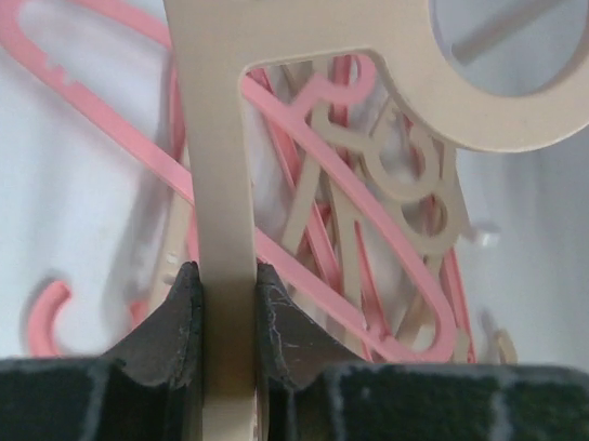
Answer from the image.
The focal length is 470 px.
Compare the depth of point (37, 228) and point (252, 349). Which is farther? Reply in plain English. -> Point (37, 228) is deeper.
Range to point (402, 196)? Reply in plain English. -> It's 426 mm away.
Estimate the distance between the camera and point (343, 305). Reply in plain English. -> Point (343, 305) sits about 355 mm away.
How far from the camera would you say point (226, 249) is? Reply in plain English. -> Roughly 117 mm.
Can you tell me whether point (237, 316) or point (383, 120) is closer to the camera? Reply in plain English. -> Should be point (237, 316).
how far point (237, 316) from point (343, 305)
Reply in plain English. -> Just about 245 mm.
Find the distance between point (226, 249) and point (383, 120). Reply in plain English. -> It's about 363 mm.
Quick check: how far is point (402, 196) from point (37, 228)? Reply in plain English. -> It's about 298 mm.
